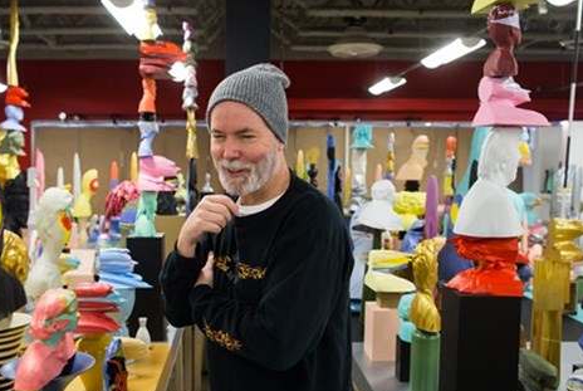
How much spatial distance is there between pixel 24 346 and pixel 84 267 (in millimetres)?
1148

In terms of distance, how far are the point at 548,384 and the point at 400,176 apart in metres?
4.58

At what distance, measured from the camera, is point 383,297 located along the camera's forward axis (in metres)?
2.54

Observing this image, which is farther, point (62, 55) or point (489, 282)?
point (62, 55)

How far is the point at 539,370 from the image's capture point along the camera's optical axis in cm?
190

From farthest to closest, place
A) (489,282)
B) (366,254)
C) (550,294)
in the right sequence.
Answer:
(366,254)
(550,294)
(489,282)

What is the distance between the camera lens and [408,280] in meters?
2.80

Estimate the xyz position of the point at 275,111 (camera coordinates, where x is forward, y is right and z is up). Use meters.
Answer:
(1.47, -0.04, 0.21)

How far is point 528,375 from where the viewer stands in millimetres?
1897

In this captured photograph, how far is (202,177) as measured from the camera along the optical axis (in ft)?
33.2

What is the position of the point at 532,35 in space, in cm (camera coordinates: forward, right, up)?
(869, 343, 228)

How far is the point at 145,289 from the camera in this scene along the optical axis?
2.48m

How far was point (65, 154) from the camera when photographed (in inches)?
383

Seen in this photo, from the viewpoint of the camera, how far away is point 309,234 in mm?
1351

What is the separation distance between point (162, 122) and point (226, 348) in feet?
27.9

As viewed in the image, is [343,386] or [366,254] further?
[366,254]

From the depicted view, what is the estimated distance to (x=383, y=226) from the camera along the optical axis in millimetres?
3483

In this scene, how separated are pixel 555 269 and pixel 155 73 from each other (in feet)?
5.99

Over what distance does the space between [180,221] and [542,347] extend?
2.46 meters

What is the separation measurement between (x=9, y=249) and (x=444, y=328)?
4.49ft

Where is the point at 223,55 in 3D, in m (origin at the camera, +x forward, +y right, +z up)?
(10.17, -1.21, 2.45)

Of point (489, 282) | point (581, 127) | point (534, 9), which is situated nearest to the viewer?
point (489, 282)

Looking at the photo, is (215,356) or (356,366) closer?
(215,356)
